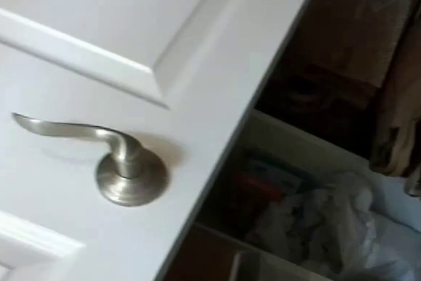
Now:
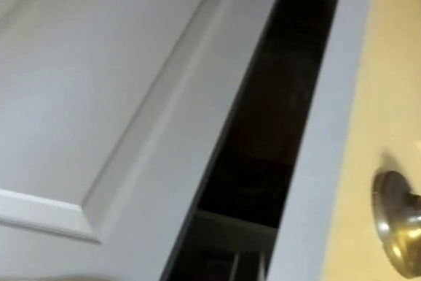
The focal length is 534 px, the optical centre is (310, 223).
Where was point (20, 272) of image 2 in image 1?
[92, 120]
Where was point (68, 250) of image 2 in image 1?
[138, 109]
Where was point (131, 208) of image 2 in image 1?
[200, 80]
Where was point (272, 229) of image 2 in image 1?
[316, 138]
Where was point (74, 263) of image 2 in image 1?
[144, 122]
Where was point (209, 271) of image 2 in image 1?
[247, 170]
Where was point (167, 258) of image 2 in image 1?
[231, 133]
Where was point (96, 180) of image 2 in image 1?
[169, 47]
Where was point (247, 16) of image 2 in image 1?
out of view
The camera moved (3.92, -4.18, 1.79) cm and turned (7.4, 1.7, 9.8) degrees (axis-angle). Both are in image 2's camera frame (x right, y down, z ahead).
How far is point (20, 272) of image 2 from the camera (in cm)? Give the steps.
Match in image 1: (92, 120)
Lens distortion: small
Without the rotation = (92, 120) rotated by (-7.4, -1.7, -9.8) degrees = (68, 229)
Shift in x = 68 - 20 = 48 px
Pixels from centre = 68 - 310 = -242 px
Depth = (focal length · move right - pixels from centre · move ahead) / shift = (534 · 3.92 - (-242) · 1.79) / 48 = (2093.28 - (-433.18)) / 48 = 2526.46 / 48 = 52.6 cm
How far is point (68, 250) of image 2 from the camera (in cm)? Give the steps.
Match in image 1: (138, 109)
Lens distortion: small
Without the rotation = (138, 109) rotated by (-7.4, -1.7, -9.8) degrees = (112, 210)
Shift in x = 112 - 68 = 44 px
Pixels from centre = 112 - 310 = -198 px
Depth = (focal length · move right - pixels from centre · move ahead) / shift = (534 · 3.92 - (-198) · 1.79) / 44 = (2093.28 - (-354.42)) / 44 = 2447.7 / 44 = 55.6 cm
